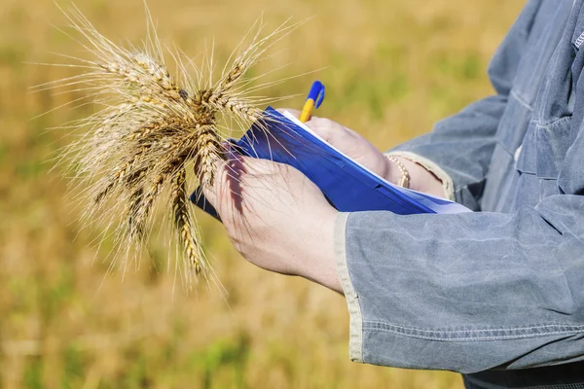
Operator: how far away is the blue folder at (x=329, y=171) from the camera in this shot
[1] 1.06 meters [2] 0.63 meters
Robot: 1
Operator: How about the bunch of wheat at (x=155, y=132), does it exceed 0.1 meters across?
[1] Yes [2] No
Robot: 1
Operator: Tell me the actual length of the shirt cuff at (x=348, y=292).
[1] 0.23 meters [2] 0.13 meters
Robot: 2
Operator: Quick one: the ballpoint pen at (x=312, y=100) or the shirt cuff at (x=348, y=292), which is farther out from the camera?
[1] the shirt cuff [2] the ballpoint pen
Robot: 2
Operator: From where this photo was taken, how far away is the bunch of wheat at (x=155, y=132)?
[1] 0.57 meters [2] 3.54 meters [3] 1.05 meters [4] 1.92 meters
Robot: 3
